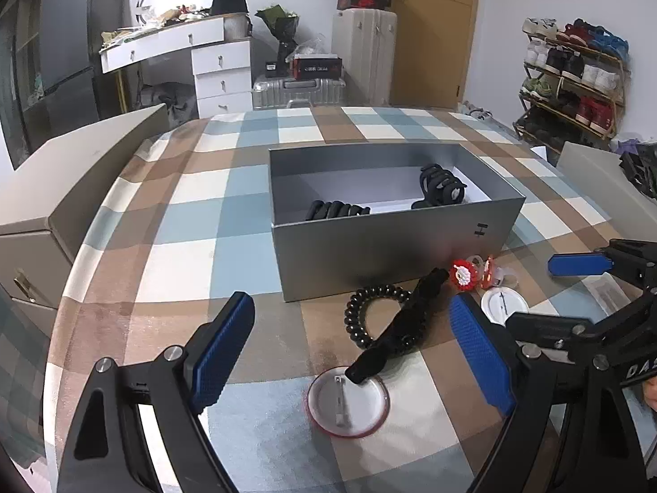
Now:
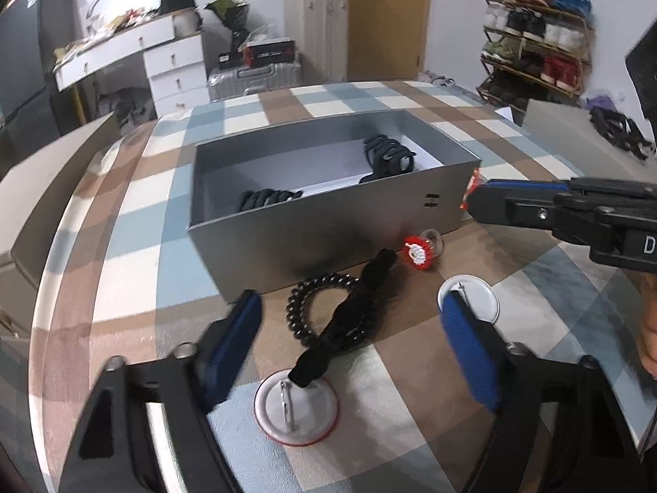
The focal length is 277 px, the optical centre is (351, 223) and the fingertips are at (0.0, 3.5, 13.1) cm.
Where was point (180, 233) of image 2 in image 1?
[237, 231]
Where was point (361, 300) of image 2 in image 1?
[416, 311]
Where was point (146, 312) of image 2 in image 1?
[198, 300]
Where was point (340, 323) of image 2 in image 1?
[397, 328]
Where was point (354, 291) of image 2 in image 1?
[408, 302]
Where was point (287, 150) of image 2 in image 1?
[350, 168]
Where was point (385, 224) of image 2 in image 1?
[438, 246]
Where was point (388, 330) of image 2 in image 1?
[433, 339]
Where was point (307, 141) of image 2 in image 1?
[368, 162]
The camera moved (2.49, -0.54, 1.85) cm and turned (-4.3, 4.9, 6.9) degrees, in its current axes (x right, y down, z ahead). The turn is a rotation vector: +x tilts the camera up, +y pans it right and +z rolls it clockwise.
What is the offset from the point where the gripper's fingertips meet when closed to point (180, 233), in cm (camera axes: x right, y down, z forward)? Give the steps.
Same point in image 1: (237, 231)
Lens distortion: too large to triangulate
Depth by eye: about 19.6 cm
Right of the camera: about -14.1 cm
Down from the camera: about 0.8 cm
From the fingertips = (right, down, depth) - fingertips = (-14.1, 0.8, 19.6) - (0.0, 3.5, 13.1) = (-14.1, -2.7, 6.5) cm
Would the fingertips close on that exact spot? no
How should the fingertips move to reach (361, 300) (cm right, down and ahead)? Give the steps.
Same point in image 1: (416, 311)
Lens distortion: too large to triangulate
Depth by eye: about 13.8 cm
Right of the camera: about 0.5 cm
Down from the camera: about 4.0 cm
From the fingertips = (right, down, depth) - fingertips = (0.5, 4.0, 13.8) - (0.0, 3.5, 13.1) = (0.5, 0.5, 0.7) cm
Would the fingertips close on that exact spot? maybe
